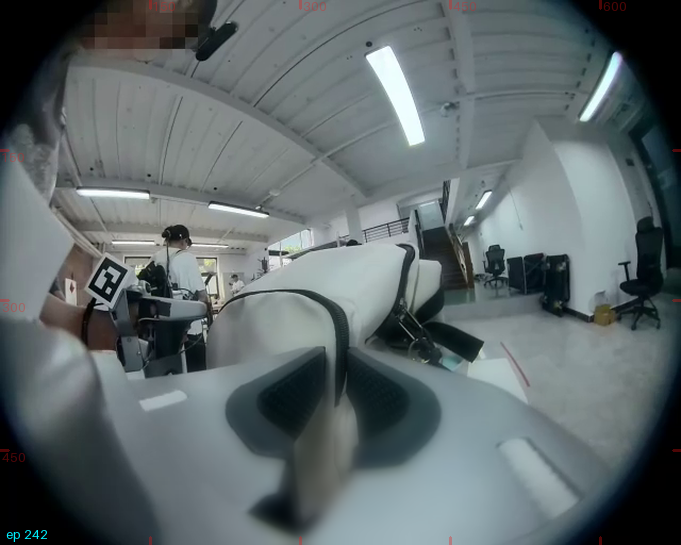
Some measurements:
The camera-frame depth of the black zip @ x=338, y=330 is 0.11 m.
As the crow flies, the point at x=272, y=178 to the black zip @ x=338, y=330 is 3.03 m.
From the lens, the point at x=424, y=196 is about 5.93 m away.
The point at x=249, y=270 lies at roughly 5.15 m from the camera.
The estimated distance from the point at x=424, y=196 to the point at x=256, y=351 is 7.56 m.
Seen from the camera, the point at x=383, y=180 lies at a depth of 2.93 m.
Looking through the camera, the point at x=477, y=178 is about 2.64 m away.
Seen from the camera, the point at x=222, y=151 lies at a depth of 1.54 m.
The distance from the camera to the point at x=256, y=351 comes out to 0.13 m.
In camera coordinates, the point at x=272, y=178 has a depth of 2.40 m.
